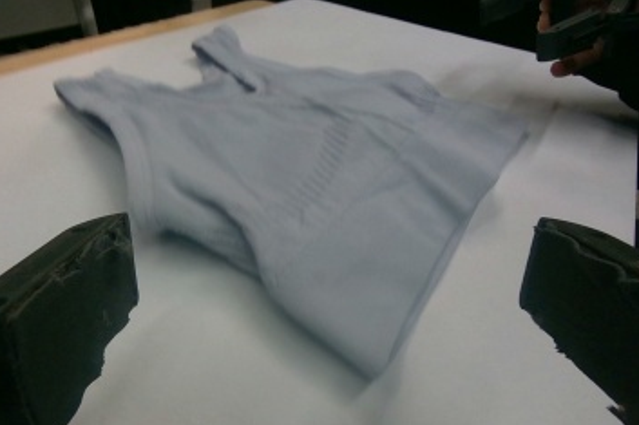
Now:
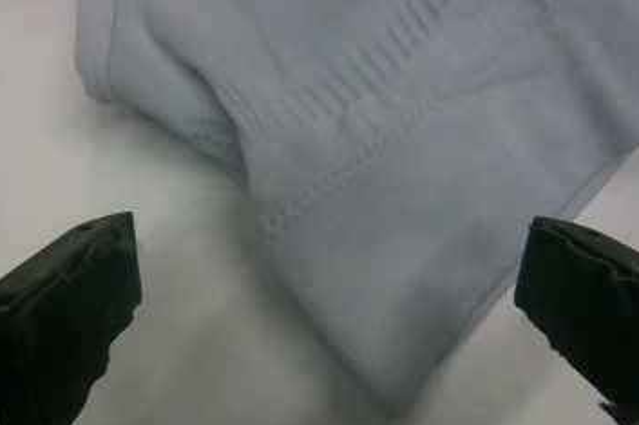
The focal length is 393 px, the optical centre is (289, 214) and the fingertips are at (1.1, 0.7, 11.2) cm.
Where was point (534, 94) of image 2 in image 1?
[404, 194]
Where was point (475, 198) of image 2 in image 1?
[388, 250]
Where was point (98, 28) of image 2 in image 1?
[143, 186]
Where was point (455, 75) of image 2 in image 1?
[358, 189]
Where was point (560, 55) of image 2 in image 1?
[410, 173]
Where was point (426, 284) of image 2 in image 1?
[374, 303]
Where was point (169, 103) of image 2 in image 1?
[195, 223]
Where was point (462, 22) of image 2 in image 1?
[354, 162]
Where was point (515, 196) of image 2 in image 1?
[411, 249]
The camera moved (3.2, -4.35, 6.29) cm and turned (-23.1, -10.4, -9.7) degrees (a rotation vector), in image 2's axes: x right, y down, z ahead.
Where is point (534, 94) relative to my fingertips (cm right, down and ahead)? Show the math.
In image 1: (404, 194)
Lens distortion: small
Without the rotation = (404, 194) rotated by (23.1, 10.4, 9.7) degrees = (522, 45)
Shift in y = 45 − 94 = -49 px
Pixels from centre = 45 − 214 = -169 px
Depth = (focal length × move down − pixels from centre × move ahead) / shift = (393 × (-4.35) − (-169) × 6.29) / (-49) = (-1709.55 − (-1063.01)) / (-49) = -646.54 / (-49) = 13.2 cm
Right of the camera = (x − centre x) × depth / focal length = (534 − 289) × 13.2 / 393 = 8.2 cm
Down from the camera = (y − centre y) × depth / focal length = (94 − 214) × 13.2 / 393 = -4.0 cm
Offset = (right, down, depth) − fingertips = (8.2, -4.0, 13.2) − (1.1, 0.7, 11.2) = (7.1, -4.7, 2.0) cm
Between the fingers? no
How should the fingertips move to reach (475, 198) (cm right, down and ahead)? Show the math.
In image 1: (388, 250)
Lens distortion: small
Without the rotation = (388, 250) rotated by (23.1, 10.4, 9.7) degrees = (480, 110)
Shift in y = 110 − 198 = -88 px
Pixels from centre = 110 − 214 = -104 px
Depth = (focal length × move down − pixels from centre × move ahead) / shift = (393 × (-4.35) − (-104) × 6.29) / (-88) = (-1709.55 − (-654.16)) / (-88) = -1055.39 / (-88) = 12.0 cm
Right of the camera = (x − centre x) × depth / focal length = (475 − 289) × 12.0 / 393 = 5.7 cm
Down from the camera = (y − centre y) × depth / focal length = (198 − 214) × 12.0 / 393 = -0.5 cm
Offset = (right, down, depth) − fingertips = (5.7, -0.5, 12.0) − (1.1, 0.7, 11.2) = (4.6, -1.2, 0.8) cm
Between the fingers? maybe
